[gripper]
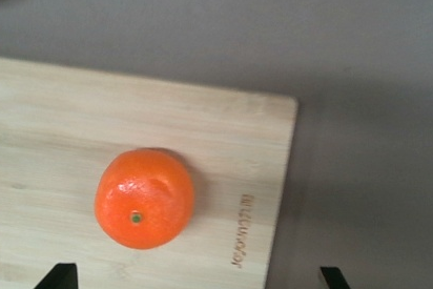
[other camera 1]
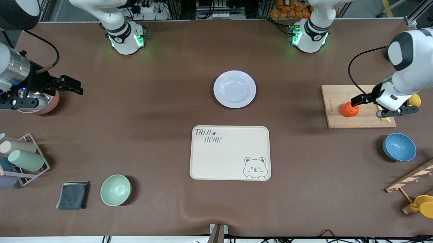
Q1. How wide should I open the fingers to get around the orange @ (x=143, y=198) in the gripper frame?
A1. 2.9 inches

